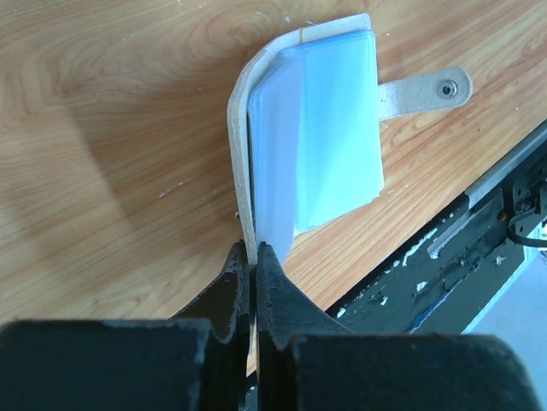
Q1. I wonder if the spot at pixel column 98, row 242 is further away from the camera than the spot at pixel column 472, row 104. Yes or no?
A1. no

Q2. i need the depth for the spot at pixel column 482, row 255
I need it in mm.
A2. approximately 336 mm

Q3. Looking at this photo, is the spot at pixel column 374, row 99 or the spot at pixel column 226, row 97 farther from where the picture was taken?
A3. the spot at pixel column 374, row 99

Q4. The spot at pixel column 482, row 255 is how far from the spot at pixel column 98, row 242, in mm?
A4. approximately 321 mm

